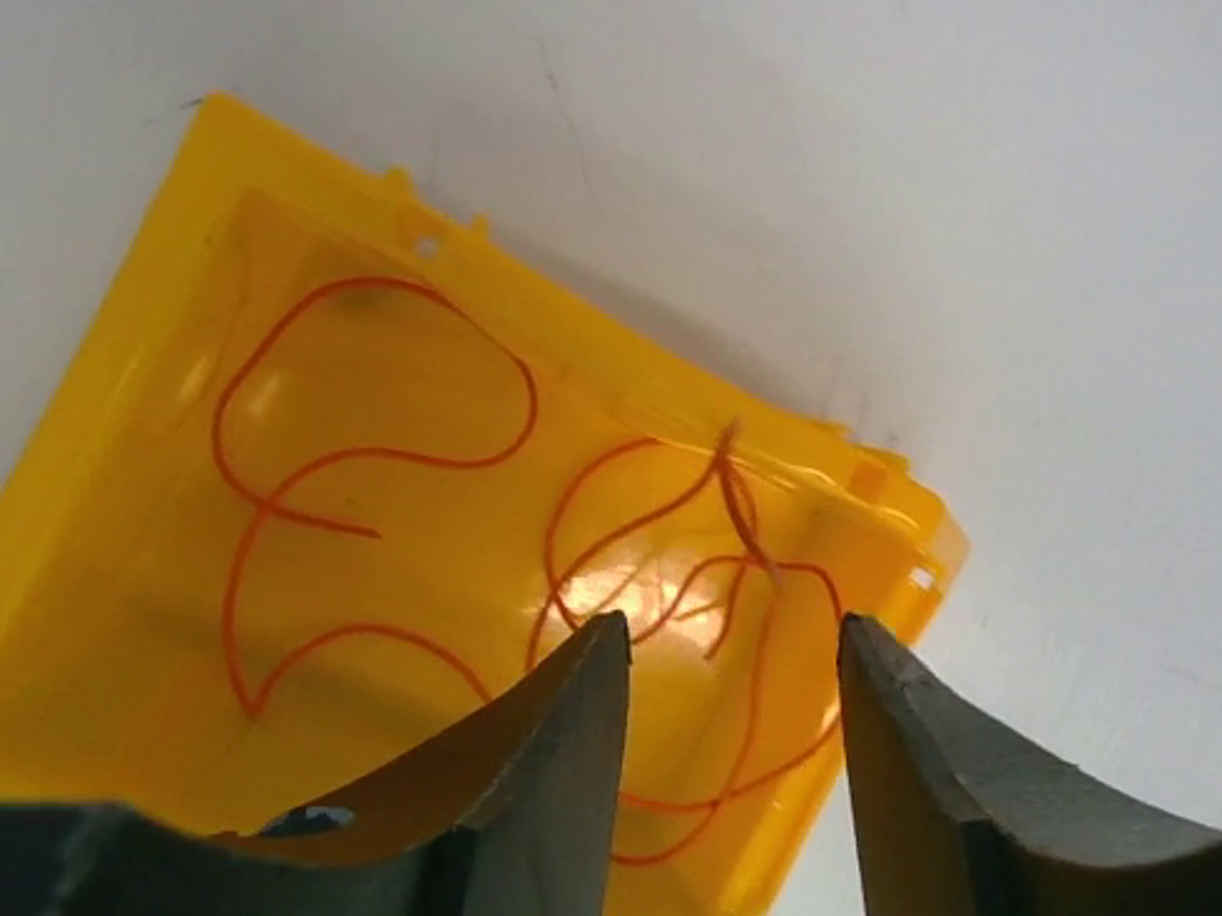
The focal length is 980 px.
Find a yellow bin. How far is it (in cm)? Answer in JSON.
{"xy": [347, 459], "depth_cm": 22.7}
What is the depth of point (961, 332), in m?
0.263
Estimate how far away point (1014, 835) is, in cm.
6.8
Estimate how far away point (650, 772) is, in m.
0.256
